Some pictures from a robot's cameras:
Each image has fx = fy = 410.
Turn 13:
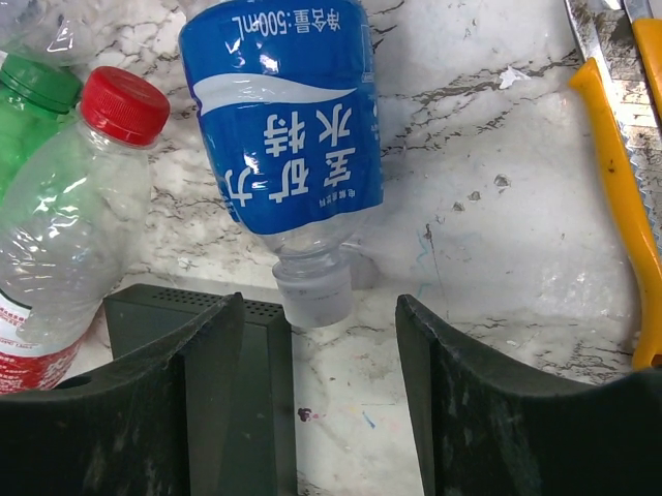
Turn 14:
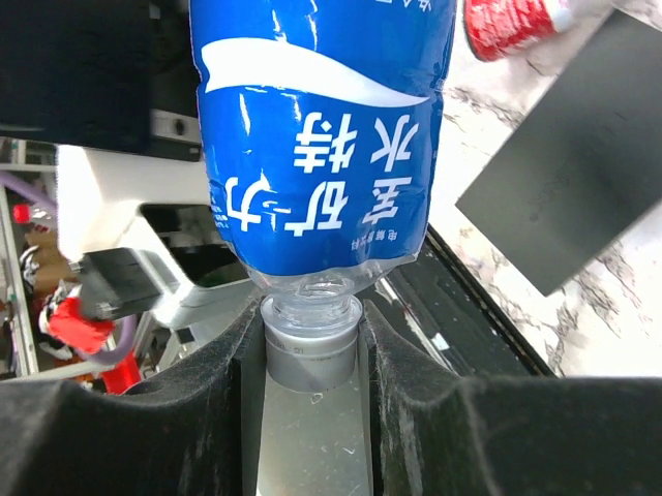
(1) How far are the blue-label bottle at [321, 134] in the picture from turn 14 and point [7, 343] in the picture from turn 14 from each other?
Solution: Somewhere around 104.3 inches.
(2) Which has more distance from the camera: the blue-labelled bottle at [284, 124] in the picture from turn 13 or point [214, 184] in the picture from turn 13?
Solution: Point [214, 184] in the picture from turn 13 is farther.
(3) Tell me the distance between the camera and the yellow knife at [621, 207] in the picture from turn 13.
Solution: 5.3 inches from the camera.
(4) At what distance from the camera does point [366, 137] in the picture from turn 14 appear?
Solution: About 3.3 inches.
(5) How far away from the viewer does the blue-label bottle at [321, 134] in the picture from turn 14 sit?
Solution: The depth is 3.2 inches.
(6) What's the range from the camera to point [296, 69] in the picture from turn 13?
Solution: 4.6 inches from the camera.
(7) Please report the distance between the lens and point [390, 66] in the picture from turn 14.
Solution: Roughly 3.2 inches.
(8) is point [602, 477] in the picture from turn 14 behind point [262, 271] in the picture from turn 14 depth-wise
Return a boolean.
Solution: False
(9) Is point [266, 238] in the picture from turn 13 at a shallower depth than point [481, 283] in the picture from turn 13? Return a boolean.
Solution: True
